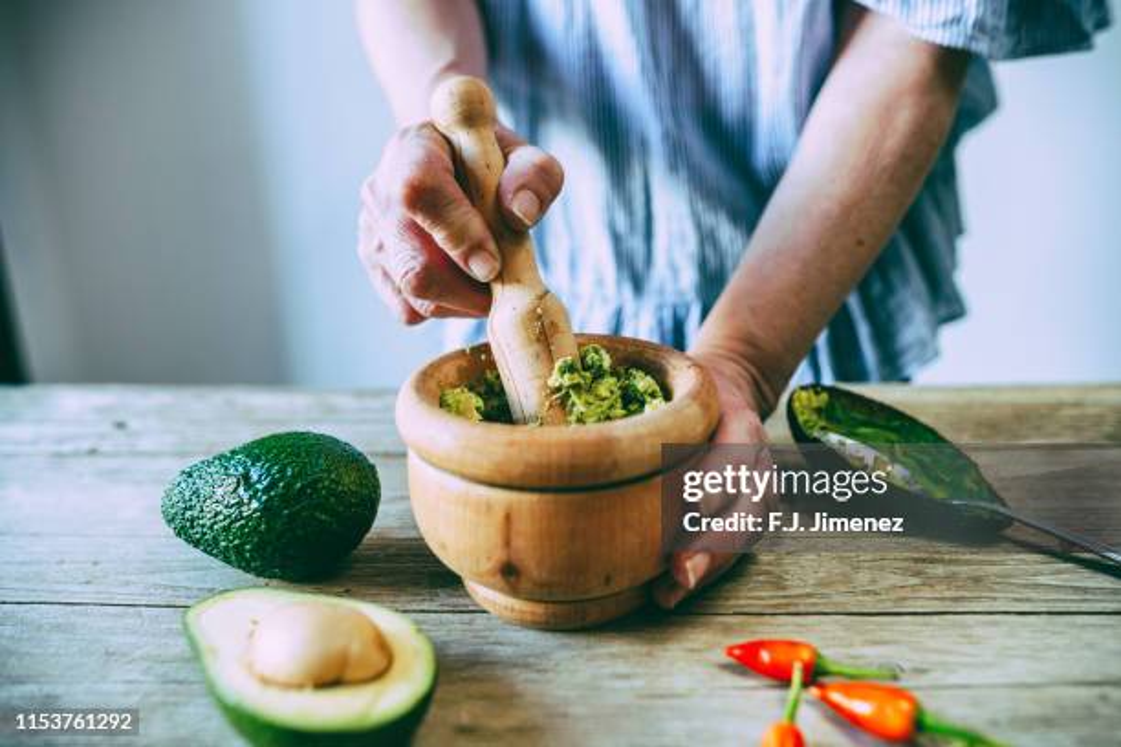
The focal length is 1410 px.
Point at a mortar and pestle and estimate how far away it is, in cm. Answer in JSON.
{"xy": [550, 473], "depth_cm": 54.8}
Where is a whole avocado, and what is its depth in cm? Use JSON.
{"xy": [277, 504], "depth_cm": 60.6}
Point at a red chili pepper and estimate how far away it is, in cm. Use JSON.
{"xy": [792, 654], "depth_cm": 56.1}
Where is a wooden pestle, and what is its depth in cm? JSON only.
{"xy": [519, 277], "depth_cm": 64.1}
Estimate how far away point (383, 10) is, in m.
0.846
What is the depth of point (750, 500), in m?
0.631
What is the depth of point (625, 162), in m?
0.873
